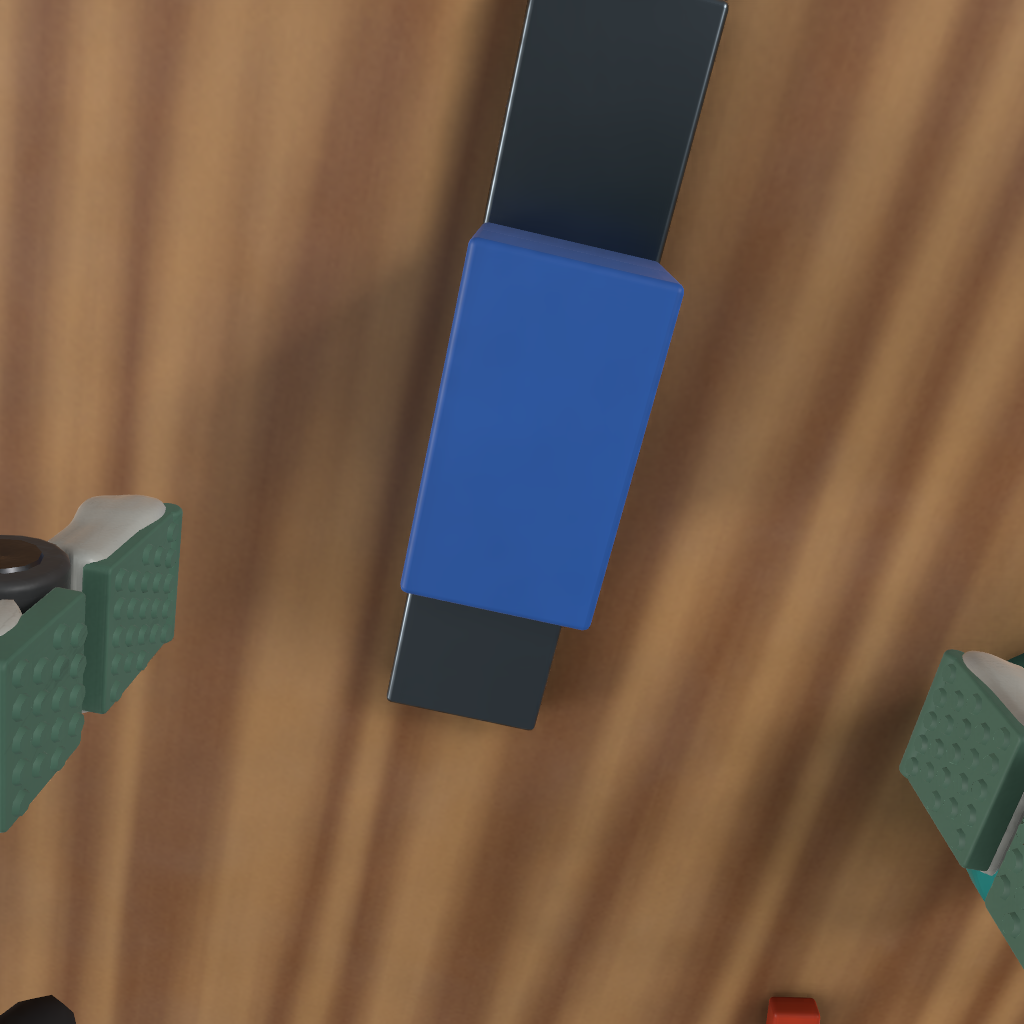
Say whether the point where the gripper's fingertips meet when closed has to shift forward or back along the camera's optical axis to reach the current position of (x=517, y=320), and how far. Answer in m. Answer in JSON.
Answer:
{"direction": "forward", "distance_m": 0.071}

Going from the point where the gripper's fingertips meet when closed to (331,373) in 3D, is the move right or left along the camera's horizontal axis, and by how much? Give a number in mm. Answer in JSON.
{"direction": "left", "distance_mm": 61}

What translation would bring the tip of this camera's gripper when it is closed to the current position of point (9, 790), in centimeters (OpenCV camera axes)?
(-6.1, 1.0, -4.4)

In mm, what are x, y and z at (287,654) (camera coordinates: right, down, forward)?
(-76, 48, 327)

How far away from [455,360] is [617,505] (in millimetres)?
53

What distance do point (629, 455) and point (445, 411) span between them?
45 mm

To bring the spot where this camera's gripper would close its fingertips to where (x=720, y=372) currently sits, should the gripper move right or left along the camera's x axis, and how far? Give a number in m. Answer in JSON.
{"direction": "right", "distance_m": 0.056}

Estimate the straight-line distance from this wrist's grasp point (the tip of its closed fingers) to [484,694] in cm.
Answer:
16.9

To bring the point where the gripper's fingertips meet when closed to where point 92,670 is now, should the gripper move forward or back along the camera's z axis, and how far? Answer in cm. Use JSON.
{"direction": "back", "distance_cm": 2.3}

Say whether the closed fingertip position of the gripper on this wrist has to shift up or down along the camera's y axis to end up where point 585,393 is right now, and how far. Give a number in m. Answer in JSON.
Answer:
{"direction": "up", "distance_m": 0.048}

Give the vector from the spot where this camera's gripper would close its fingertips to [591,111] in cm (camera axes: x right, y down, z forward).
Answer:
(1.4, -12.4, 10.1)

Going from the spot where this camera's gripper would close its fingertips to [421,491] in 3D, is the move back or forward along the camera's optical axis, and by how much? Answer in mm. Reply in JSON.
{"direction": "forward", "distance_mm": 87}

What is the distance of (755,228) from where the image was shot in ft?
0.898

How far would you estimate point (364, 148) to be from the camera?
0.884ft

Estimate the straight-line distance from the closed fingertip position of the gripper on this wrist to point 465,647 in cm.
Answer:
16.1

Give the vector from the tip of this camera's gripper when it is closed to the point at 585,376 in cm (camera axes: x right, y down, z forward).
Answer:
(1.0, -5.1, 7.5)

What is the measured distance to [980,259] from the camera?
0.902ft

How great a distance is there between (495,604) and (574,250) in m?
0.090

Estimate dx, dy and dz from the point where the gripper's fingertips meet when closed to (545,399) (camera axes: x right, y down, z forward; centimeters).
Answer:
(0.1, -4.6, 7.7)

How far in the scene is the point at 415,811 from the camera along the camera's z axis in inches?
13.71
